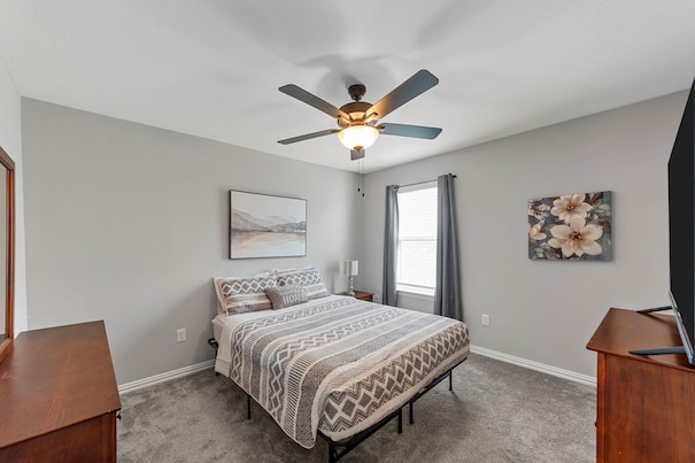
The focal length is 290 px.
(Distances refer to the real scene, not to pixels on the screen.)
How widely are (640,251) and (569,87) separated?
1.53 meters

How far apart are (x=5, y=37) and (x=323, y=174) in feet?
10.4

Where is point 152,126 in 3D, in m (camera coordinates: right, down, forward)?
(-1.94, -1.03, 2.84)

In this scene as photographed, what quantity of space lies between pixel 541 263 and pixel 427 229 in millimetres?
1444

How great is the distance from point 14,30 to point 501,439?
3.83 m

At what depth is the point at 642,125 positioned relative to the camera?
2515mm

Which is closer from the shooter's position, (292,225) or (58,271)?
(58,271)

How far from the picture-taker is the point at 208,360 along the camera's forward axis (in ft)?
10.2

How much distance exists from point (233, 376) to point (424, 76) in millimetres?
2541

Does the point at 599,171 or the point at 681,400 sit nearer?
the point at 681,400

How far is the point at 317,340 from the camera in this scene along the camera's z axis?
2111 millimetres

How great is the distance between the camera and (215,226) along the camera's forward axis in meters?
3.25

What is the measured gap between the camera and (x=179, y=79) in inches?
80.5

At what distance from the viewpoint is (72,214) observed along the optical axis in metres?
2.42

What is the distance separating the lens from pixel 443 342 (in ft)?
7.48

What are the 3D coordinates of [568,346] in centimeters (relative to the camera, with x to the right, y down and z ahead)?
(214, 112, 284)

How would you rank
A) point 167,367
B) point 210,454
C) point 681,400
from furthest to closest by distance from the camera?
point 167,367, point 210,454, point 681,400

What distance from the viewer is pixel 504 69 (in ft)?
6.49

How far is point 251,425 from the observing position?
212 centimetres

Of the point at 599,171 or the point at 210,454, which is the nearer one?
the point at 210,454

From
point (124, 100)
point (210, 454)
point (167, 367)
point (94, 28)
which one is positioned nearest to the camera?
point (94, 28)

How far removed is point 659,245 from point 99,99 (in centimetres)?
472

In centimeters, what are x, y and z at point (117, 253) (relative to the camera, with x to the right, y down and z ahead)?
(-212, 20, 262)
